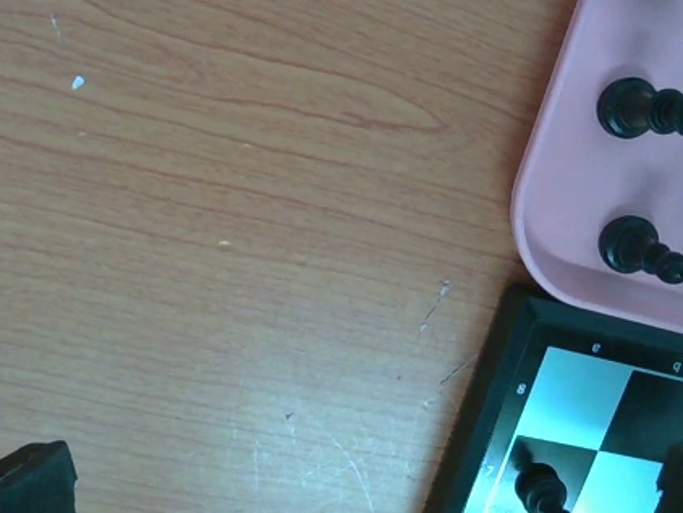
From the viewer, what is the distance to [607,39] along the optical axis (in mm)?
192

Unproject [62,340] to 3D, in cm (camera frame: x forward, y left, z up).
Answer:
(20.2, 8.8, -2.7)

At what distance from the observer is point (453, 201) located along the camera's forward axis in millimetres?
204

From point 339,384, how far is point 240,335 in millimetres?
38

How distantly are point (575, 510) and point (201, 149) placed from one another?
17.8cm

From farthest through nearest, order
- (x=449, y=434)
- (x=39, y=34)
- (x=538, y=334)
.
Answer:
1. (x=449, y=434)
2. (x=538, y=334)
3. (x=39, y=34)

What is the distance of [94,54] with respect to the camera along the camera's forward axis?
181mm

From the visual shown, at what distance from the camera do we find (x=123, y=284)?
19.9 centimetres

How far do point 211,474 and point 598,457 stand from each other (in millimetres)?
135

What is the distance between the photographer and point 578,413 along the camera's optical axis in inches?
8.32

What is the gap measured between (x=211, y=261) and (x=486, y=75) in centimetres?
10.4

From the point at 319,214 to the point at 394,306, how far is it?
0.040 meters

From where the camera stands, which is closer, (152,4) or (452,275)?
(152,4)

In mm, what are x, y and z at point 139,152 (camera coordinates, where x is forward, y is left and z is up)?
(190, 60, 31)

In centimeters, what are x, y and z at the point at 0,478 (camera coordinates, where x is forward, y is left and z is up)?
(8.0, 4.3, -2.8)

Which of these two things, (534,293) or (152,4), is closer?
(152,4)

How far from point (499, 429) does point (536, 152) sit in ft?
0.301

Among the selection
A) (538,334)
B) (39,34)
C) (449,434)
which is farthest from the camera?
(449,434)

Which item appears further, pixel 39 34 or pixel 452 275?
pixel 452 275

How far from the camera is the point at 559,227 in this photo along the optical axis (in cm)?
20.7

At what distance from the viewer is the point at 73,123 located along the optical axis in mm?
186

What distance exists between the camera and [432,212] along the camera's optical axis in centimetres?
20.4

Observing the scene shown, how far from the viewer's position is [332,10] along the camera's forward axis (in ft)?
0.607
